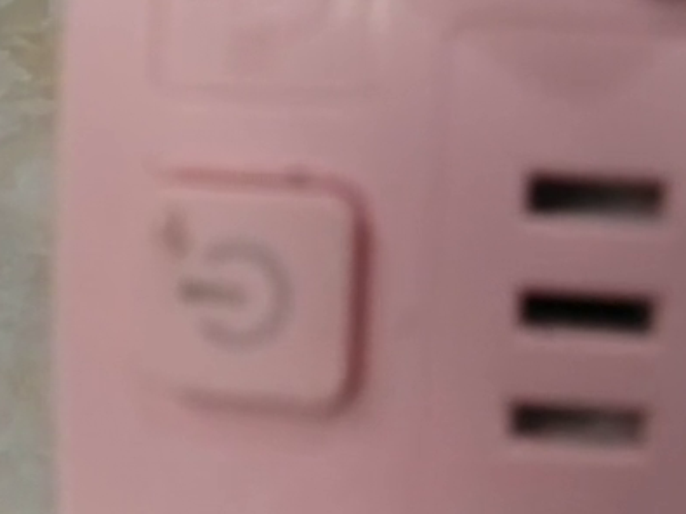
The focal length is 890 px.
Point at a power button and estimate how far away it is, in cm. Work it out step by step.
Pixel: (252, 282)
Edge pixels: (242, 400), (262, 183)
Apparent size = sqrt((262 - 242)^2 + (400 - 183)^2) = 218 px
True size ≈ 1.2 cm
Depth = focal length * true size / apparent size = 890 * 1.2 / 218 = 4.9 cm
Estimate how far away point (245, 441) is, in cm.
4.7
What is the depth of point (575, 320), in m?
0.046
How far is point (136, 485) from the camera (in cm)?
4.8
